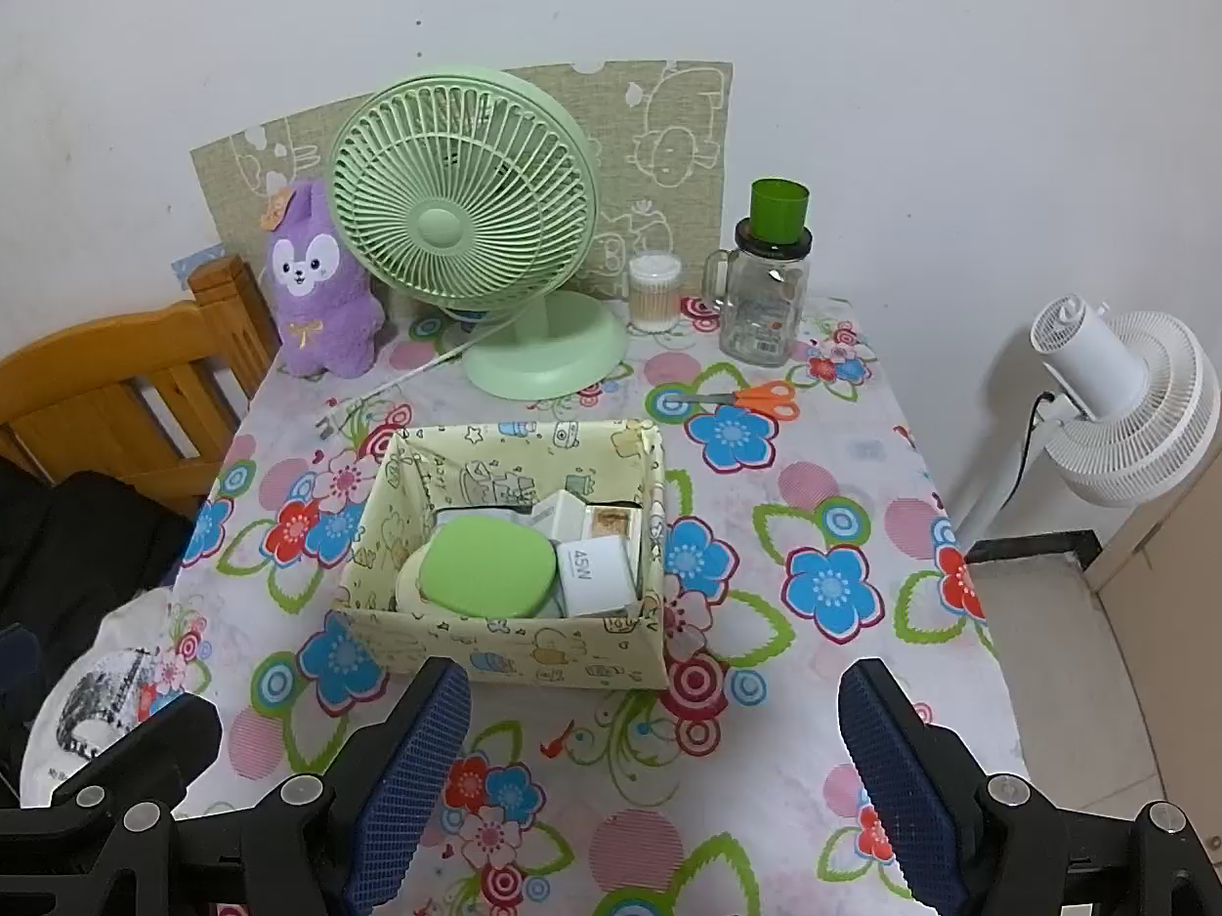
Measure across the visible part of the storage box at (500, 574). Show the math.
Physical size ≈ 17.5 cm
Edges: (500, 424), (500, 681)
Size in the image = 681 - 424 = 257 px
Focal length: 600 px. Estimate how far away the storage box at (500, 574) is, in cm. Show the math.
Distance = focal length · physical size / size in the image = 600 · 17.5 / 257 = 40.9 cm
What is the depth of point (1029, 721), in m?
1.075
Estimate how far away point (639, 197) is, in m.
0.583
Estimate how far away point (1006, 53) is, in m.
0.421
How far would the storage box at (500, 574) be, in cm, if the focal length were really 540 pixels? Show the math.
Distance = focal length · physical size / size in the image = 540 · 17.5 / 257 = 36.8 cm
